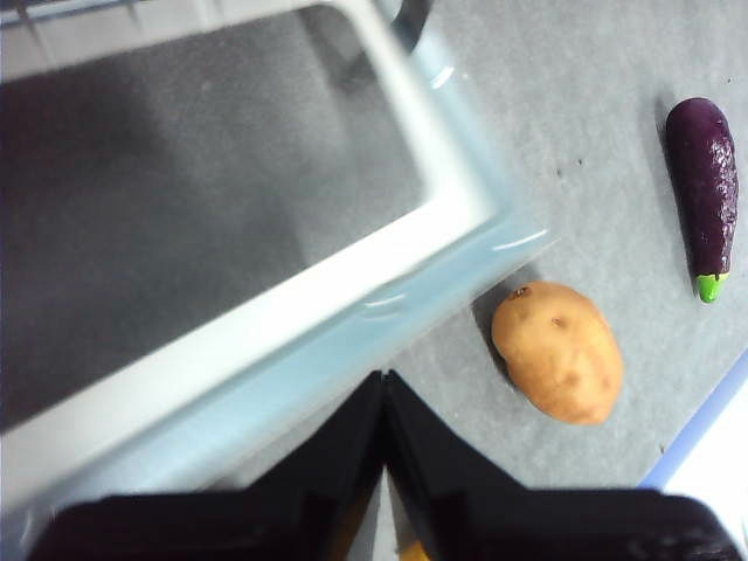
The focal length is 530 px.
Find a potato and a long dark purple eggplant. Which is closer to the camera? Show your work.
Potato: pixel (552, 336), depth ≈ 29.0 cm
Long dark purple eggplant: pixel (697, 131), depth ≈ 41.8 cm
Compare the depths: 29.0 < 41.8
Closer: potato
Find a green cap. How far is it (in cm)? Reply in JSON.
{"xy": [710, 283], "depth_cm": 45.6}
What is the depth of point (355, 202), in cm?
27.5
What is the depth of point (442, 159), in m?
0.307
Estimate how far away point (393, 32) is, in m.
0.287
